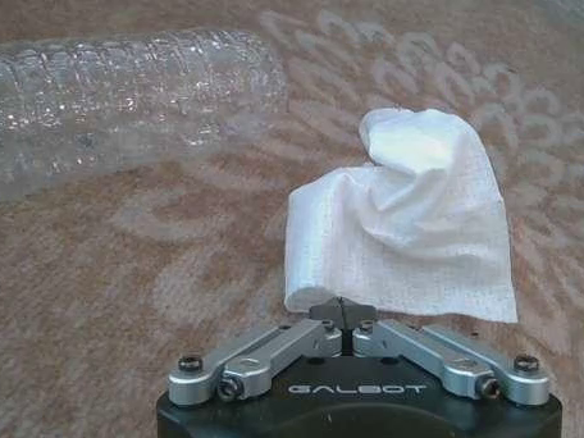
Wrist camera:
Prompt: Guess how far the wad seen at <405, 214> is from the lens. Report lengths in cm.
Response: about 23.9 centimeters

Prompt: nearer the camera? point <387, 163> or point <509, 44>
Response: point <387, 163>

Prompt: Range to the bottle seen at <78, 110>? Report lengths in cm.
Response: about 21.2 centimeters

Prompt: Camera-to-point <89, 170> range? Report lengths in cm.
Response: about 23.0 centimeters

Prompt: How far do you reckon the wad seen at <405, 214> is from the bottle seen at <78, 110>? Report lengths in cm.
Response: about 15.2 centimeters

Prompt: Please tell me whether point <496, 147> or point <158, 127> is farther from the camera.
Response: point <496, 147>

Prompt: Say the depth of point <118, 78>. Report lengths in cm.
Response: about 21.8 centimeters

